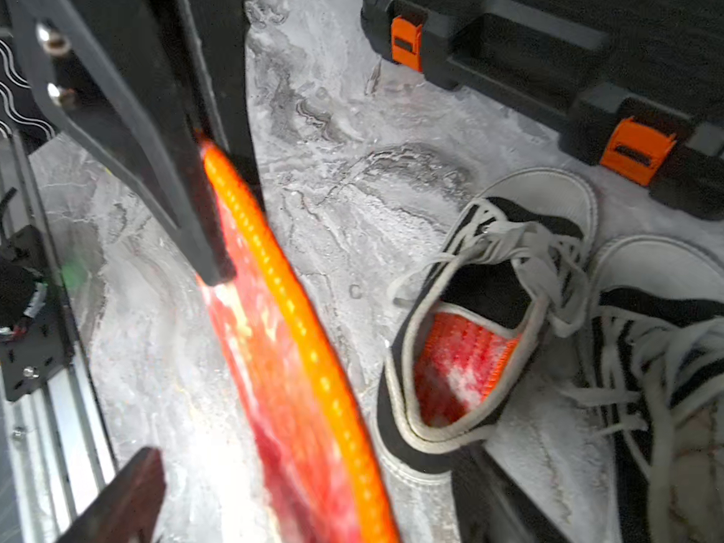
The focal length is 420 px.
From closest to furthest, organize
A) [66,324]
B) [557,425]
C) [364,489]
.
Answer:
[364,489]
[557,425]
[66,324]

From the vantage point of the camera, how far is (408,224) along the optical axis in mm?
387

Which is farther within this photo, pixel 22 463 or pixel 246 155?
pixel 22 463

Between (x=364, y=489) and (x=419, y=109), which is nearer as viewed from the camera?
(x=364, y=489)

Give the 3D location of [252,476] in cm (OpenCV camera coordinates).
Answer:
(-8.6, 14.5, 32.7)

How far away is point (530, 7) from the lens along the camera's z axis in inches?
14.21

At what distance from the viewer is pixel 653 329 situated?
32.4 centimetres

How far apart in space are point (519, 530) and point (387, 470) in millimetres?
261

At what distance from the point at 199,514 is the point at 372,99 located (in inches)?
15.68

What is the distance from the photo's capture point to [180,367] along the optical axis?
371mm

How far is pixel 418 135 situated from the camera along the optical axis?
0.424 m

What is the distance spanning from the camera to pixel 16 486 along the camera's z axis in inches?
13.76

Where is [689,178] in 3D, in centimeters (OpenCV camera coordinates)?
(22.3, -6.2, 31.4)

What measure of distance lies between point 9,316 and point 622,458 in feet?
1.739

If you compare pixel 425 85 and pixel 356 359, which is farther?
pixel 425 85

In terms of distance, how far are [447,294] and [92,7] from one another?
0.849ft

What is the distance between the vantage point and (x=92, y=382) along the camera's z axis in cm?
38.2

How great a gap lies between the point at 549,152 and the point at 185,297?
36.5 centimetres

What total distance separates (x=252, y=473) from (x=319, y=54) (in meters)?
0.432

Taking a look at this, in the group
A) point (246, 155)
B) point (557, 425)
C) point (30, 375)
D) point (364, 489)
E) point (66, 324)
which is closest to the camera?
point (364, 489)

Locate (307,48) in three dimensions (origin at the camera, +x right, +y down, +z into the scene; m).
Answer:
(-0.071, -0.265, 0.506)

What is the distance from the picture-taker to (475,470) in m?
0.092

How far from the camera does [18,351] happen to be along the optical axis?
1.288 feet
